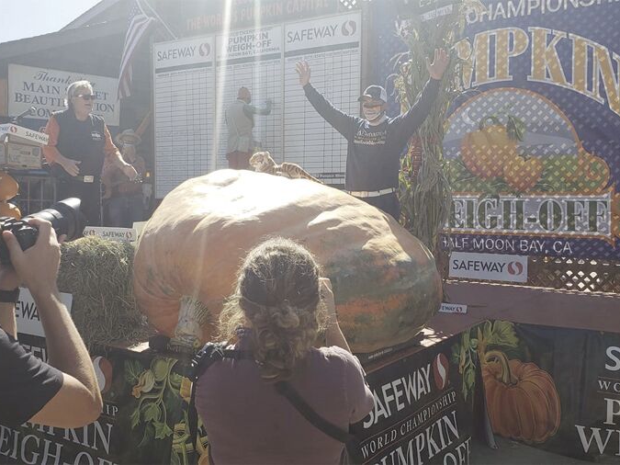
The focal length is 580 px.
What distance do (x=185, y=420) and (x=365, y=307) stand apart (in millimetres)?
898

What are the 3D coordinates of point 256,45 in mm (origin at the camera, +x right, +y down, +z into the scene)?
(-719, -2524, 7800)

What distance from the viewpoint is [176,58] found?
8.59 meters

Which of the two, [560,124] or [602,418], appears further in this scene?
[560,124]

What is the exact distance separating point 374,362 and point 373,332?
0.17m

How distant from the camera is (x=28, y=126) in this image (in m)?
9.98

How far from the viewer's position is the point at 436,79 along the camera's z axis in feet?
11.8

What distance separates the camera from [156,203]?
28.9 ft

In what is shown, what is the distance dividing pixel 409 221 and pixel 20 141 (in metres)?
3.25

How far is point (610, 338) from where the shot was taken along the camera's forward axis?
4074 millimetres

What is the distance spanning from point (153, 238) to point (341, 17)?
16.2 ft

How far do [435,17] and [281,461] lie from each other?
3.21 m

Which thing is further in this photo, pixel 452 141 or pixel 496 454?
pixel 452 141

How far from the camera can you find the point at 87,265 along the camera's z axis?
2817mm

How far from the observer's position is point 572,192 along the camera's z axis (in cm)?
509

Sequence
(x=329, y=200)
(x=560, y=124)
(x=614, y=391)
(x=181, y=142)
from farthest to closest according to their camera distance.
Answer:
1. (x=181, y=142)
2. (x=560, y=124)
3. (x=614, y=391)
4. (x=329, y=200)

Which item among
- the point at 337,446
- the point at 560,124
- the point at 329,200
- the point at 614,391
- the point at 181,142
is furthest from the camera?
the point at 181,142

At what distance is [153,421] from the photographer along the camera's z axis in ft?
8.32

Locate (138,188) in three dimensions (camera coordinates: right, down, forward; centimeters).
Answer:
(-148, -38, 497)

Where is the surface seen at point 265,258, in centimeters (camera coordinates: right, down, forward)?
(-11, 6, 143)

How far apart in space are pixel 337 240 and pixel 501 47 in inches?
149

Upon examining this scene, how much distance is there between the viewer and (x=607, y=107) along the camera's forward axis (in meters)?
4.97

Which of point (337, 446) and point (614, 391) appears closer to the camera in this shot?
point (337, 446)
